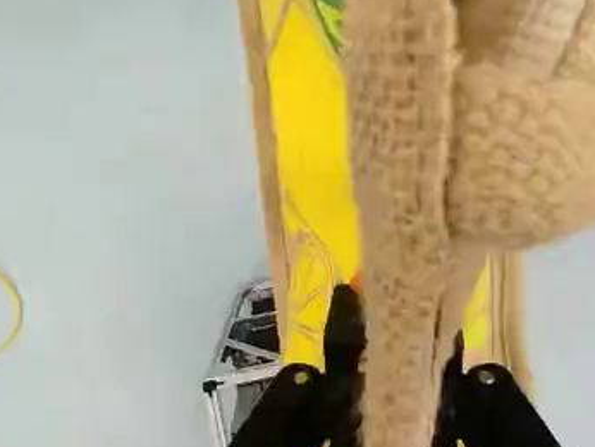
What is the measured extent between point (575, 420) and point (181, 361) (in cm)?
144.0

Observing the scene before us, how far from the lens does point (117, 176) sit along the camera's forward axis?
1.258m

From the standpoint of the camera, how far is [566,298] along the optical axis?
4.411 ft

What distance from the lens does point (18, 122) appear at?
4.034ft

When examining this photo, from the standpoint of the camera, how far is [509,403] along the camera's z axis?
0.108 metres

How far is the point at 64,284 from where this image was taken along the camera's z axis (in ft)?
4.328

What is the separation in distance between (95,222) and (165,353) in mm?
429

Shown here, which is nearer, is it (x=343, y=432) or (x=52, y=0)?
(x=343, y=432)

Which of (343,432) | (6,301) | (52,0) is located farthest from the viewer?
(6,301)

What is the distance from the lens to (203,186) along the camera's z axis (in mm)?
1263

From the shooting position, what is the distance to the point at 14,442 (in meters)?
1.415

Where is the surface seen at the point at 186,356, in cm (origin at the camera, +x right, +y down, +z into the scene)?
(-31.5, 39.8, 136.7)

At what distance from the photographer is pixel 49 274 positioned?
1313 millimetres

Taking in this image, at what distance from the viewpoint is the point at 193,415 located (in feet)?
4.604

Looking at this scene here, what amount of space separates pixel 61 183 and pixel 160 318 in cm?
45.9

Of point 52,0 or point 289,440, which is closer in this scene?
point 289,440

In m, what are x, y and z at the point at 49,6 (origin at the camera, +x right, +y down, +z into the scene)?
(-0.615, -0.554, 1.171)

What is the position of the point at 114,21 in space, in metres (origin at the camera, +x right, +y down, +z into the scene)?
(-0.464, -0.528, 1.176)

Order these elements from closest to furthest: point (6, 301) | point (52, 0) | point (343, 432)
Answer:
point (343, 432) → point (52, 0) → point (6, 301)

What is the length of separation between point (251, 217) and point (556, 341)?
1166 mm

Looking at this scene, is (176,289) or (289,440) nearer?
(289,440)

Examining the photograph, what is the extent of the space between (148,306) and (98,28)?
2.523 ft

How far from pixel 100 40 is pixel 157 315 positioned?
0.769 m
